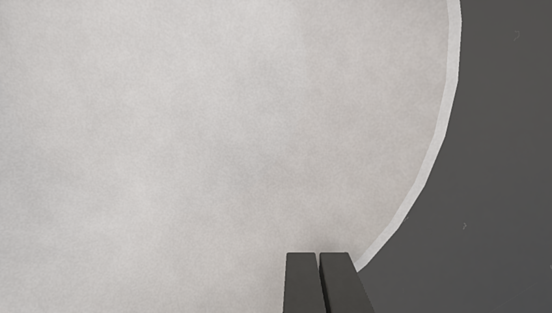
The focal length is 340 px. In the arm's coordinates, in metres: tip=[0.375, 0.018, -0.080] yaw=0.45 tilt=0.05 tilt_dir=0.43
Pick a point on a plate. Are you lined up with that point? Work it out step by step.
Plate: at (209, 144)
Where the gripper would land: (313, 273)
Offset right in the picture ≈ -0.031 m
Offset up in the picture ≈ 0.036 m
Picture right, in the arm's axes = (cos(yaw), sin(yaw)) = (cos(0.45), sin(0.45)) = (0.900, 0.435)
Picture up, in the arm's axes = (-sin(yaw), cos(yaw)) = (-0.435, 0.900)
Move = offset right · picture right + offset up · picture up = -0.031 · (0.900, 0.435) + 0.036 · (-0.435, 0.900) = (-0.044, 0.019) m
New position = tip + move = (0.375, 0.018) + (-0.044, 0.019) = (0.331, 0.037) m
Distance to move = √((-0.044)² + 0.019²) = 0.048 m
Lined up (within 0.02 m)? 0.048 ≥ 0.02, so no
